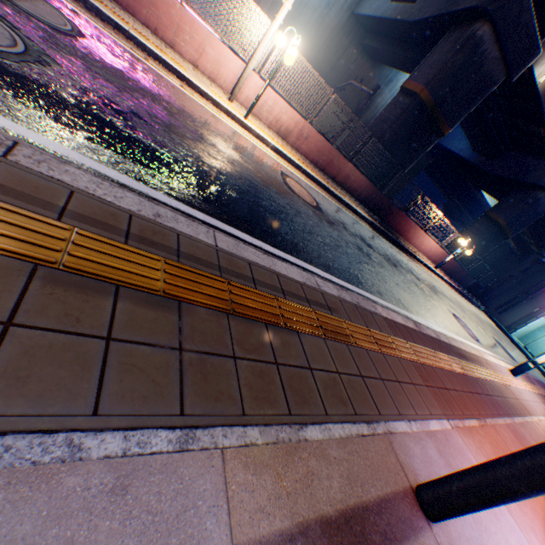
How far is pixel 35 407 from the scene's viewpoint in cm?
93

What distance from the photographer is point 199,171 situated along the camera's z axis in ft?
12.4

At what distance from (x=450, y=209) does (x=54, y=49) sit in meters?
72.6

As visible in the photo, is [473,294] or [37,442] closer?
[37,442]

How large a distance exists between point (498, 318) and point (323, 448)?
89.2 ft

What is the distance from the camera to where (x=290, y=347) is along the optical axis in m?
2.07

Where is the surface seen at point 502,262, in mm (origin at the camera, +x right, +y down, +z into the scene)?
(38567, -1640, 45625)

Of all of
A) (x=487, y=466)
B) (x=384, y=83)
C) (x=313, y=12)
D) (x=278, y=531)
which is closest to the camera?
(x=278, y=531)

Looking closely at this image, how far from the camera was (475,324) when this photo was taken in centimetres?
1288

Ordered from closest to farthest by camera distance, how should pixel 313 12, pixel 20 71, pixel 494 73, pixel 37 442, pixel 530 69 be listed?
pixel 37 442, pixel 20 71, pixel 494 73, pixel 530 69, pixel 313 12

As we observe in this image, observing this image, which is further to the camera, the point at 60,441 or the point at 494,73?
the point at 494,73

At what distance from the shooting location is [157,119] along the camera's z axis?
4.04 metres

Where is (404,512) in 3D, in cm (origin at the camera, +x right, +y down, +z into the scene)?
(82, 149, 170)

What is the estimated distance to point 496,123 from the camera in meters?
18.8

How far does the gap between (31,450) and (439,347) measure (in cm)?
556

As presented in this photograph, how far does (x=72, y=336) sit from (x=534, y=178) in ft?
87.3

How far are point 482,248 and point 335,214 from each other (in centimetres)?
1998

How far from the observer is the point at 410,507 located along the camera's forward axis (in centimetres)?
176

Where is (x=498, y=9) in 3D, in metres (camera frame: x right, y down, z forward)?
(8.52, -9.90, 10.27)

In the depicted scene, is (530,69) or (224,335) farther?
(530,69)

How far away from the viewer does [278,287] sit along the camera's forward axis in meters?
2.57

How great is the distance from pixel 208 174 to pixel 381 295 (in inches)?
156

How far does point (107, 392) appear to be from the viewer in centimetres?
109
